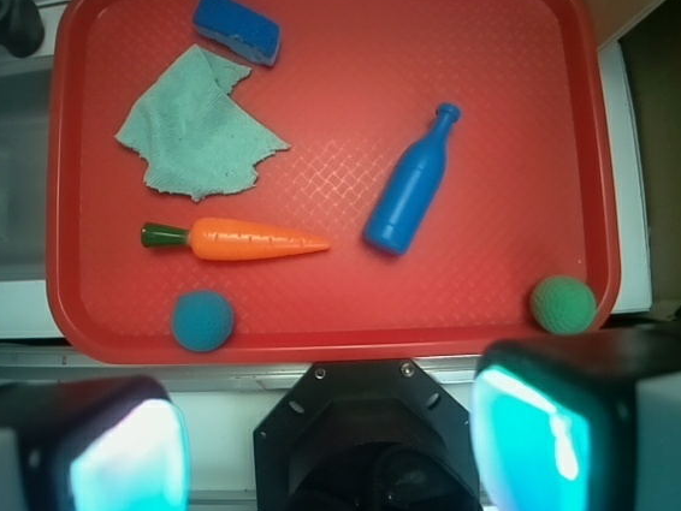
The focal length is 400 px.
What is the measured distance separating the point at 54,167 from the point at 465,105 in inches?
12.49

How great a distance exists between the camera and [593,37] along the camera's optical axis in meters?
0.302

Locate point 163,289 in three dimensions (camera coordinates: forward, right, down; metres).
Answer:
(0.292, -0.133, 0.025)

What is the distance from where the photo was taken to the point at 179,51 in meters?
0.308

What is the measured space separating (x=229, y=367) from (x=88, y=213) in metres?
0.161

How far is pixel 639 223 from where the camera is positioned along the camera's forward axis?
0.309m

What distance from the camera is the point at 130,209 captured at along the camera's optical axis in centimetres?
29.7

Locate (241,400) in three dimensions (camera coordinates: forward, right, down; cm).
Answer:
(29.1, -7.4, 10.8)

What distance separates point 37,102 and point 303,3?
0.774ft

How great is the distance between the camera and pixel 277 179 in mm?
302

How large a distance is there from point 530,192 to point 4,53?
0.459m

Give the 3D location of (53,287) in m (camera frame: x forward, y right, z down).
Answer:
(0.273, -0.208, 0.023)

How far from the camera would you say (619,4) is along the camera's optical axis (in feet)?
0.899

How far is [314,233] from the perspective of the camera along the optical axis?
0.981 ft

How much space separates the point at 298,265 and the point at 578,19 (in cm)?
29.7

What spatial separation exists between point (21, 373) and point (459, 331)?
1.127 feet

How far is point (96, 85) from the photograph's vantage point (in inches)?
11.95

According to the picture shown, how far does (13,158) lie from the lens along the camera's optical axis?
0.305 m
